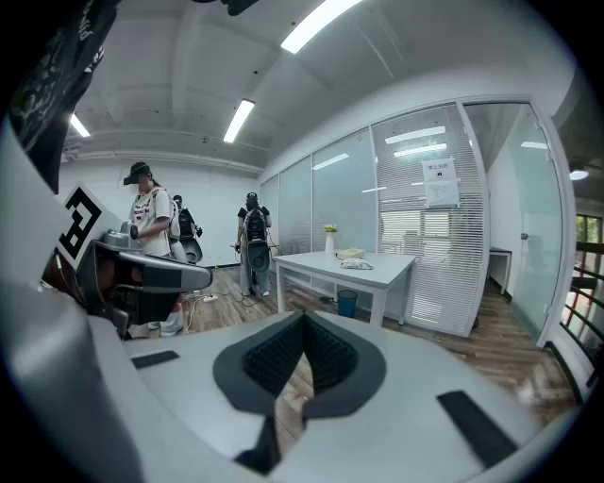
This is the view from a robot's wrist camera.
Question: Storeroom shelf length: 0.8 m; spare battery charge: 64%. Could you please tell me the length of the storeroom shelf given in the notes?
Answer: The storeroom shelf is 0.8 m long.

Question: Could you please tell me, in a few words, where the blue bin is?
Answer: On the floor, by the white table

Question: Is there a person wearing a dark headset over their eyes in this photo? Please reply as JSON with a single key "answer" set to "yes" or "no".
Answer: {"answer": "yes"}

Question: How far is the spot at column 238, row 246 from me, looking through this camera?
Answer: About 7.0ft

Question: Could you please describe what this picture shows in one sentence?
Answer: A wide-angle view over a gripper's dark jaws shows a room with a wooden-look floor, a white table, glass partitions and people wearing equipment on their backs.

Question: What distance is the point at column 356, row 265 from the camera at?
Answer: About 2.8ft

